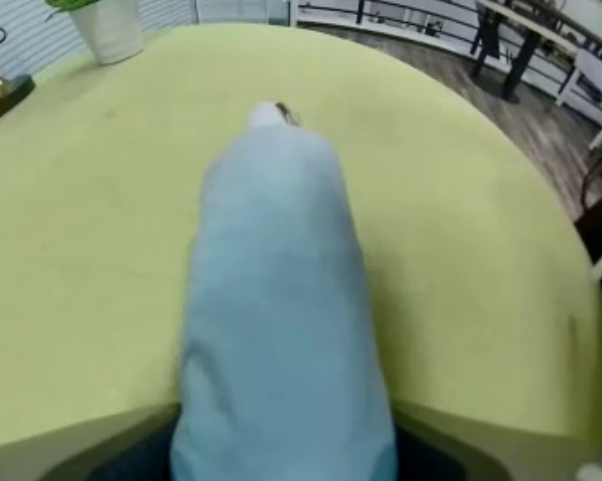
Is the distance from the camera to the umbrella at x=271, y=350 greater than the distance to the surface at x=402, y=67? no
How distant is the surface at x=249, y=47 from the umbrella at x=271, y=350? roughly 395 mm
Which object, the surface at x=336, y=110 or the surface at x=428, y=325, has more distance to the camera? the surface at x=336, y=110
Find the real distance, not the image one, between the surface at x=402, y=67 and the surface at x=278, y=308. roughly 363 mm
